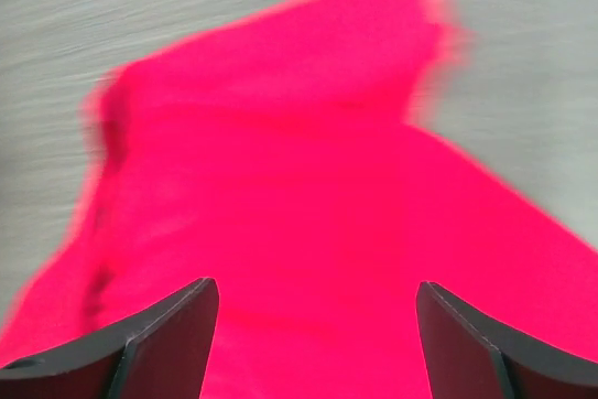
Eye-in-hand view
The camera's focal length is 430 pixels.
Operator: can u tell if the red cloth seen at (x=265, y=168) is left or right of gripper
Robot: Left.
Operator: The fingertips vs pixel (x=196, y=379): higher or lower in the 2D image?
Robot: Higher.
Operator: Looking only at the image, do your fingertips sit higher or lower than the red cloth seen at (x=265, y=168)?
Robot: Lower.
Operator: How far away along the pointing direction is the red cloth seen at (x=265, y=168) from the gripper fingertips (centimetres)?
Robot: About 16.6 cm.
